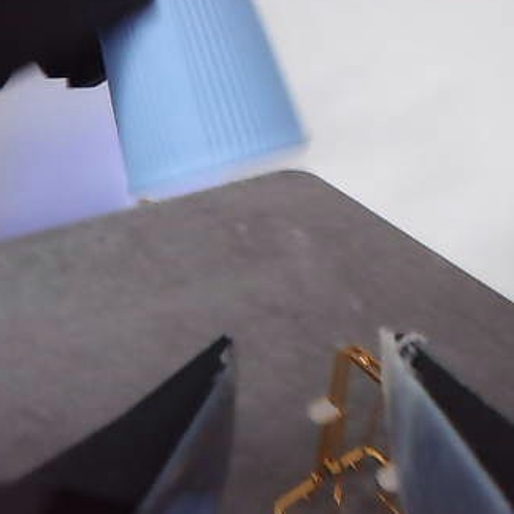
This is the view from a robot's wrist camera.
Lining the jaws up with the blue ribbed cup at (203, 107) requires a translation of 0.043 meters to the left and 0.015 meters up.
